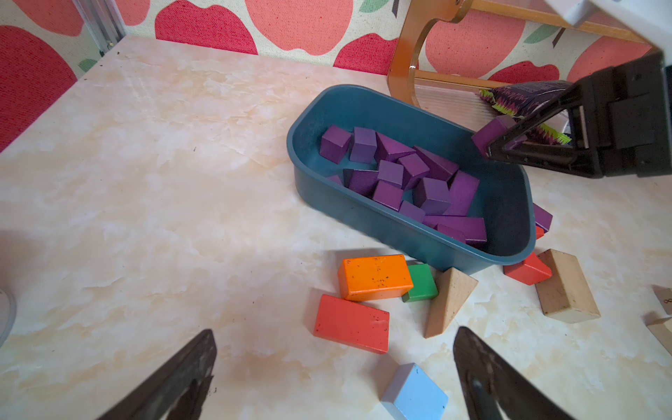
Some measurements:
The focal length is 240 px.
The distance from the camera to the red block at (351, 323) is 191 mm.
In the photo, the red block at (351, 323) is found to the right of the gripper.
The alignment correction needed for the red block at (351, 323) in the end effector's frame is 16 mm right and 79 mm down.
